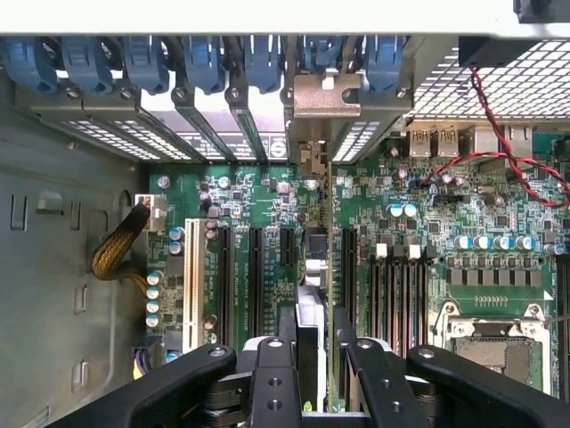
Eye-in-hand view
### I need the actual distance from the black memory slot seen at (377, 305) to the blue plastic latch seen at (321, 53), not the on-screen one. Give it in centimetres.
Roughly 16.6 centimetres.

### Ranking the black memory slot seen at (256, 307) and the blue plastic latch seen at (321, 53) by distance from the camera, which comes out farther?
That would be the black memory slot.

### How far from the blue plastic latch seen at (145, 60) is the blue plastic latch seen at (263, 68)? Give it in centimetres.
roughly 3.9 centimetres

